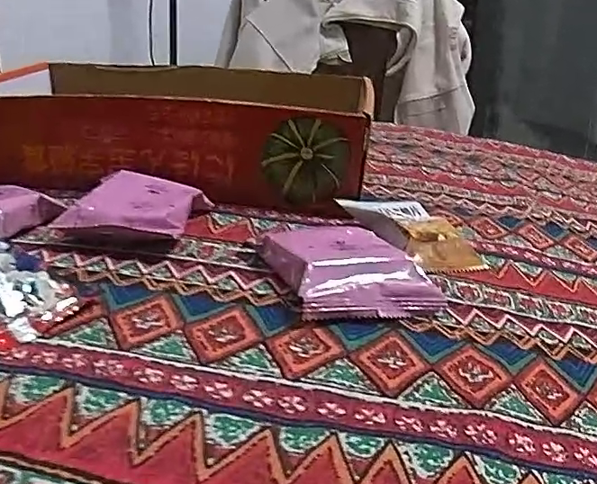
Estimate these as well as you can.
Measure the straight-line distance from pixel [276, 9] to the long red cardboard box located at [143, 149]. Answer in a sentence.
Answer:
Pixel [276, 9] and the long red cardboard box located at [143, 149] sit about 39.8 in from each other.
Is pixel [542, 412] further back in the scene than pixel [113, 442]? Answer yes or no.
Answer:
yes
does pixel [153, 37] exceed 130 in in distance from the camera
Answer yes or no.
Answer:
no
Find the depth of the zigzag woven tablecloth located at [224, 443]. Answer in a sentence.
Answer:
The zigzag woven tablecloth located at [224, 443] is at a depth of 8.0 in.
